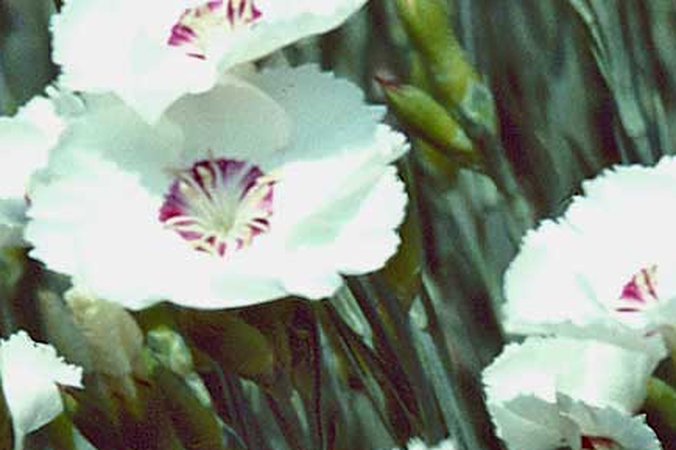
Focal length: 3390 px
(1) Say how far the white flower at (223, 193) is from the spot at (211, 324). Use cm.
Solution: 1.1 centimeters.
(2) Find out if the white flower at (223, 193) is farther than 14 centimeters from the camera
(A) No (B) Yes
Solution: (B) Yes
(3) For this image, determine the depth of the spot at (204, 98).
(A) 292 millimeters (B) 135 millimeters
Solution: (A) 292 millimeters
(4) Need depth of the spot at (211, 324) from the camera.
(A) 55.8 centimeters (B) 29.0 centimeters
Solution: (B) 29.0 centimeters
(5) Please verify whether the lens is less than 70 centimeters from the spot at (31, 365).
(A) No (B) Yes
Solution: (B) Yes
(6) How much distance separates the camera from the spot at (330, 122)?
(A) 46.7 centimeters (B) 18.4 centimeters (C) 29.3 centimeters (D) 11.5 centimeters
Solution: (C) 29.3 centimeters
